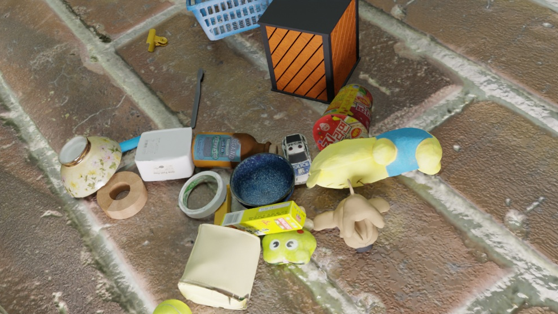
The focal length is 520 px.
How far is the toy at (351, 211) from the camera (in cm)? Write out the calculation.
Edges: (314, 217), (369, 248)
Real size ~ 10.0 cm
Apparent size = sqrt((369 - 314)**2 + (248 - 217)**2) = 63 px
Depth = focal length * real size / apparent size = 520 * 10.0 / 63 = 82.5 cm
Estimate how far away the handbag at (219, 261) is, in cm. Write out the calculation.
Edges: (229, 227), (209, 306)
Real size ~ 13.1 cm
Apparent size = sqrt((229 - 209)**2 + (306 - 227)**2) = 81 px
Depth = focal length * real size / apparent size = 520 * 13.1 / 81 = 84.1 cm
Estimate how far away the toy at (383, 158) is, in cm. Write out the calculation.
Edges: (310, 168), (441, 147)
Real size ~ 21.8 cm
Apparent size = sqrt((441 - 310)**2 + (168 - 147)**2) = 133 px
Depth = focal length * real size / apparent size = 520 * 21.8 / 133 = 85.2 cm
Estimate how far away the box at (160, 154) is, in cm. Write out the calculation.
Edges: (134, 157), (192, 157)
Real size ~ 11.3 cm
Apparent size = 192 - 134 = 58 px
Depth = focal length * real size / apparent size = 520 * 11.3 / 58 = 101.3 cm
